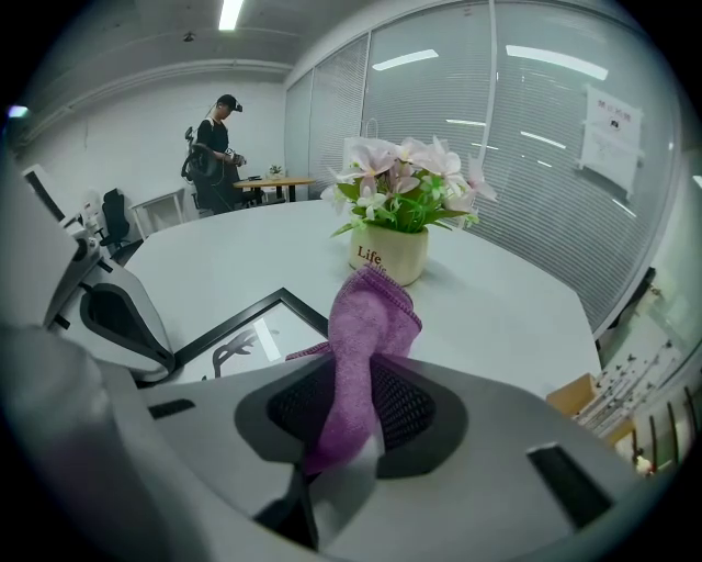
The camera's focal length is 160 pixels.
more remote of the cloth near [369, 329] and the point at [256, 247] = The point at [256, 247]
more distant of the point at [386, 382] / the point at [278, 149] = The point at [278, 149]
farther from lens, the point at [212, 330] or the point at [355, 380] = The point at [212, 330]
